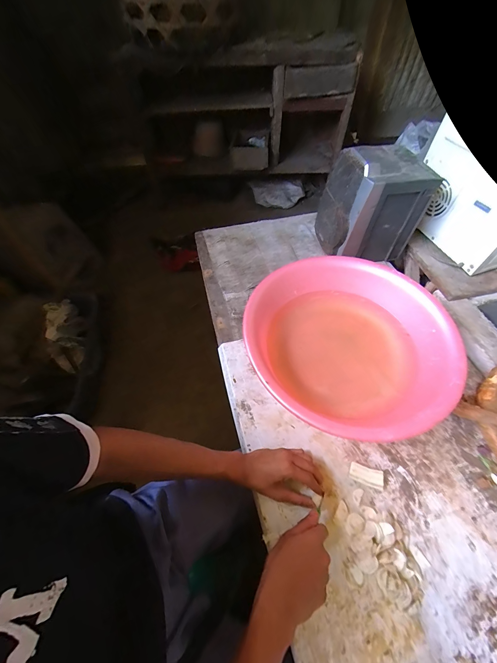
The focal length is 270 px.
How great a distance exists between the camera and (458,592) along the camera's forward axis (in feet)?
1.31

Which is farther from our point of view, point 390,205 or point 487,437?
point 390,205

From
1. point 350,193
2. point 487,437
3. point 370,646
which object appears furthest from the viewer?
point 350,193

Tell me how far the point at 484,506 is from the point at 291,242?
0.77 m

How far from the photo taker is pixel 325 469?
48.9 centimetres

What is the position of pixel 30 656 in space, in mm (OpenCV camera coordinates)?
(-186, 278, 227)

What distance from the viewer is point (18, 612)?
220 millimetres

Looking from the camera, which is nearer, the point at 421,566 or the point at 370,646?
the point at 370,646

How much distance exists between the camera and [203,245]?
884 mm

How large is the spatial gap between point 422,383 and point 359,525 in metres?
0.28

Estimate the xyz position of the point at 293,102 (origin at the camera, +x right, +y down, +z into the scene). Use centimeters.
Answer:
(27.0, -136.4, 158.8)

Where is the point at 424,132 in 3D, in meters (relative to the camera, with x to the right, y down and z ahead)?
(0.632, -0.717, 0.956)

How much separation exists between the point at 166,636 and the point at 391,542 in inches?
13.64

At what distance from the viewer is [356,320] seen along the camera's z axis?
656 millimetres

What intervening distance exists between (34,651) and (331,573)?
0.38 metres

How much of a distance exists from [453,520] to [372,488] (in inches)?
5.39

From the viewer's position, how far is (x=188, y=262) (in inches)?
64.44

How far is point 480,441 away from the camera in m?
0.52

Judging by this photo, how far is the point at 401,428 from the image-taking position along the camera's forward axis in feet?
1.40

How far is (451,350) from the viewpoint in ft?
1.66

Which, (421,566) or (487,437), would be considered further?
(487,437)

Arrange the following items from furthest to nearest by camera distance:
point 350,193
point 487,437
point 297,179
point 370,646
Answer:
point 297,179
point 350,193
point 487,437
point 370,646

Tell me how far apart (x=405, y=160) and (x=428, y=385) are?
55.8cm
